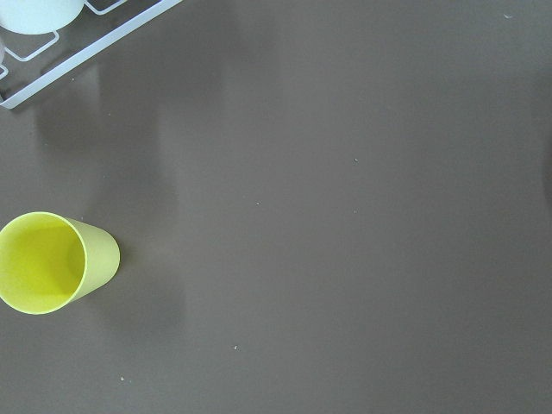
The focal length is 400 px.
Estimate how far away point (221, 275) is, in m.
0.371
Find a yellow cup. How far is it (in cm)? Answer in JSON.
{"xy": [56, 258], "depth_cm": 35.8}
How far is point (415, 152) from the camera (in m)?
0.372
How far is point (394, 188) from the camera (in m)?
0.371
